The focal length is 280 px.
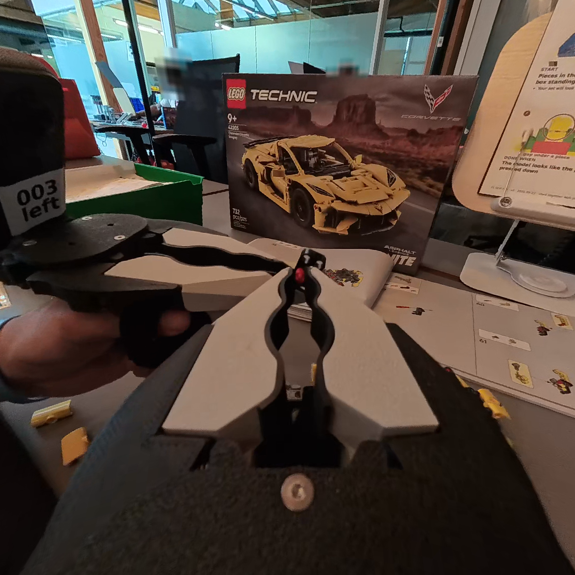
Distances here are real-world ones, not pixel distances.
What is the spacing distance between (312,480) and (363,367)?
0.034 meters

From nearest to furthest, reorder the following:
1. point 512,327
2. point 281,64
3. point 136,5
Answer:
point 512,327 < point 281,64 < point 136,5

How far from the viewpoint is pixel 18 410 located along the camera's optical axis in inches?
9.40

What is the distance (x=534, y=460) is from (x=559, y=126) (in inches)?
14.96

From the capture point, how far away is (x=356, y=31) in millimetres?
3403

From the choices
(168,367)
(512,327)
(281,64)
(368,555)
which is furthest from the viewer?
(281,64)

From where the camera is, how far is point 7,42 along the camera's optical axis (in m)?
4.850

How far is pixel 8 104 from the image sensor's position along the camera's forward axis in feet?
0.430

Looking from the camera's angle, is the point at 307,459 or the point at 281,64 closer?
the point at 307,459

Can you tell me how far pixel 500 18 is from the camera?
2653 millimetres

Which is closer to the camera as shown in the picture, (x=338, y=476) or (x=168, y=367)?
(x=338, y=476)

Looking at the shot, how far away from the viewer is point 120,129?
1385 millimetres

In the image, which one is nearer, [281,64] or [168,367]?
[168,367]

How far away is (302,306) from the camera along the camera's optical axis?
34.5cm

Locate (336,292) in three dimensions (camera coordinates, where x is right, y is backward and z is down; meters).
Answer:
(0.020, -0.110, 0.003)

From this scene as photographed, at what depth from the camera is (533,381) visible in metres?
0.264

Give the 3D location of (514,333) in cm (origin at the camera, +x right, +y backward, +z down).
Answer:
(28.3, -32.7, 5.9)

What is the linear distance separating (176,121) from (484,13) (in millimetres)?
3134

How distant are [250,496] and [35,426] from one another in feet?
0.875

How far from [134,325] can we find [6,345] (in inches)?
3.44

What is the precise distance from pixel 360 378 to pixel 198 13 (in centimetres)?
646.1

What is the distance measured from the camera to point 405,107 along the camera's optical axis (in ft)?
1.216

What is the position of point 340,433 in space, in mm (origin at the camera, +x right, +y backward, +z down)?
(14, -69, 38)
